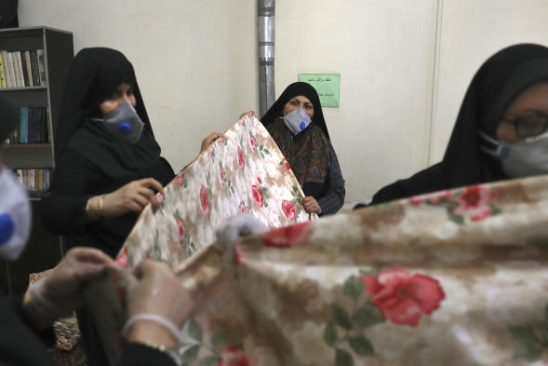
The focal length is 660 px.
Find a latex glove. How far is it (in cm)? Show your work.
Location: (65, 284)
Edge pixels: (30, 315), (102, 251)
Size in the image = sqrt((102 - 30)^2 + (315 - 251)^2) = 96 px
Physical size ≈ 16.6 cm
Depth = focal length * physical size / size in the image = 660 * 16.6 / 96 = 114.1 cm
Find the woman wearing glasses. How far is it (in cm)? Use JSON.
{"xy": [510, 124], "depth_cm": 133.1}
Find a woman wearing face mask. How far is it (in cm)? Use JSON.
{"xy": [102, 170], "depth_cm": 207.5}
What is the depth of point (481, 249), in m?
1.006
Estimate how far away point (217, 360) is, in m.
1.078
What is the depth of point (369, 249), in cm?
103.1
